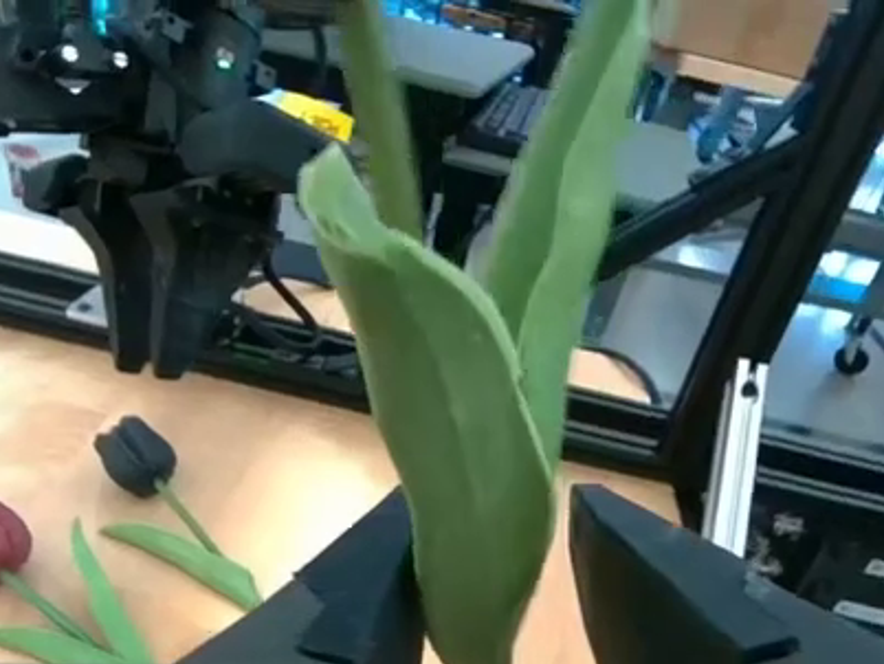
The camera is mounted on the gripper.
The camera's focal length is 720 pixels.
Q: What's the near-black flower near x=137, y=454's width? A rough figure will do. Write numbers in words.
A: Four centimetres
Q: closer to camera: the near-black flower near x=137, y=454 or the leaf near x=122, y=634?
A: The leaf
